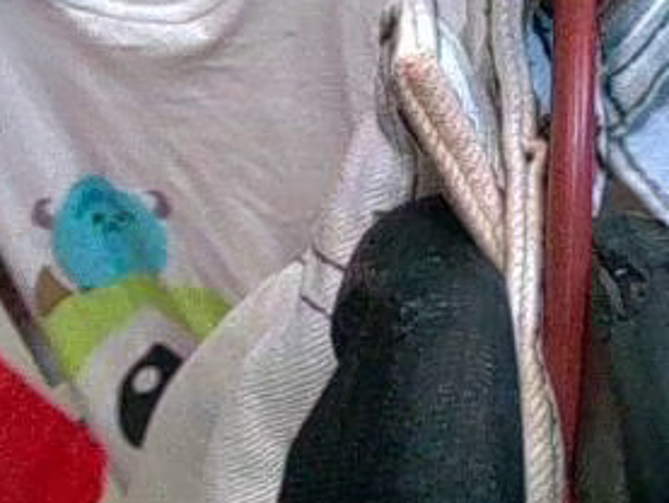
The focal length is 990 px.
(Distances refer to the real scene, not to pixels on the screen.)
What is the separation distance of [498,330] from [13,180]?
2.102 ft

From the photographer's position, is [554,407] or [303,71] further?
[303,71]

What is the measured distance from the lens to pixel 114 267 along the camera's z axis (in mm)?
714

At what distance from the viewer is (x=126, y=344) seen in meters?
0.75

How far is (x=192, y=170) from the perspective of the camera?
67.8 cm

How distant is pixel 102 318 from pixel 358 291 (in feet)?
2.21

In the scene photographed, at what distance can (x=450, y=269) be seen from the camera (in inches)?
2.98

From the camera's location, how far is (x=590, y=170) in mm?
81

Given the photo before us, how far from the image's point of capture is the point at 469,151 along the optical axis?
81mm

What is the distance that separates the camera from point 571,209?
0.08 meters

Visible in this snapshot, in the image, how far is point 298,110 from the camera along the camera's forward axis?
648 mm

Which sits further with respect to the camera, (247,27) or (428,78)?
(247,27)

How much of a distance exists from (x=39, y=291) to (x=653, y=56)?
0.65 metres

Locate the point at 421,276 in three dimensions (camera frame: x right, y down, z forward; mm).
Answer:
(7, 2, 75)

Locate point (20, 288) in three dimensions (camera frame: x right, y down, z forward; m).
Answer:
(-0.213, 0.025, 0.704)

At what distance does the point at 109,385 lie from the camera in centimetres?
76.3

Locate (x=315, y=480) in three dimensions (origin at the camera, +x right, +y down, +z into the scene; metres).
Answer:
(-0.001, 0.015, 0.066)

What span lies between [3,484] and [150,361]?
276 millimetres

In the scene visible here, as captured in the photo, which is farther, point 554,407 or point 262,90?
point 262,90
